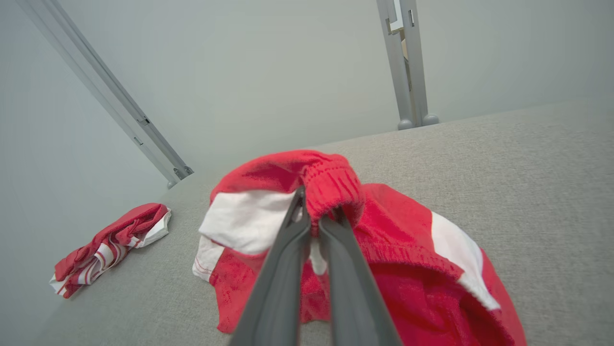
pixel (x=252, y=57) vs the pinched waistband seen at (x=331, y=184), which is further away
The more distant is pixel (x=252, y=57).
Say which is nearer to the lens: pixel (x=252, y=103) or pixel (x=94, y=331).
That would be pixel (x=94, y=331).
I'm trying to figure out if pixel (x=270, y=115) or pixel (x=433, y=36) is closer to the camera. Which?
Pixel (x=433, y=36) is closest.
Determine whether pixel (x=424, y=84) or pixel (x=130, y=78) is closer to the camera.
Pixel (x=424, y=84) is closest.
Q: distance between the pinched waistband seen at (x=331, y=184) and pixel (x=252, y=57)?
That's roughly 71.4 centimeters.
